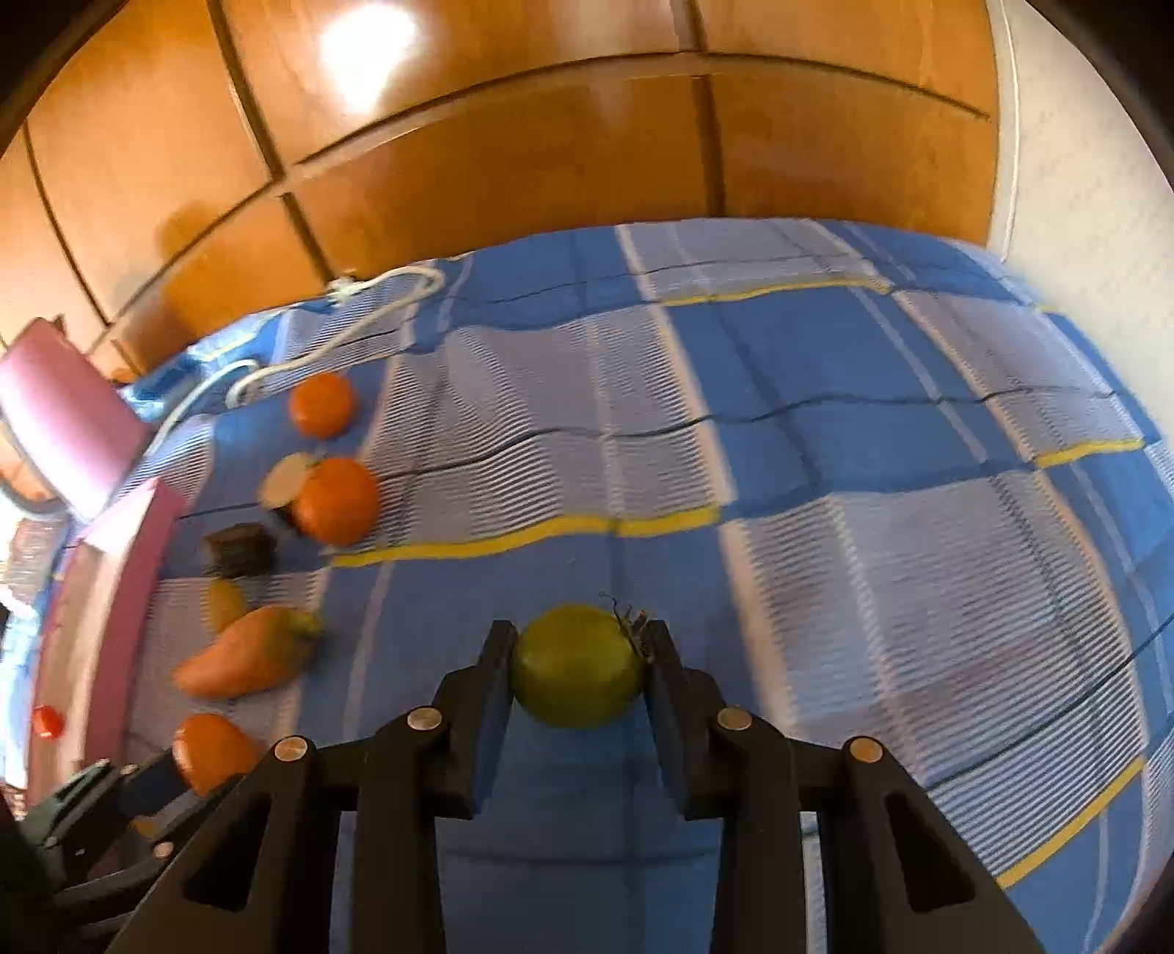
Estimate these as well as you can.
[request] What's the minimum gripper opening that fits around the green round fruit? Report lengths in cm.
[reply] 3
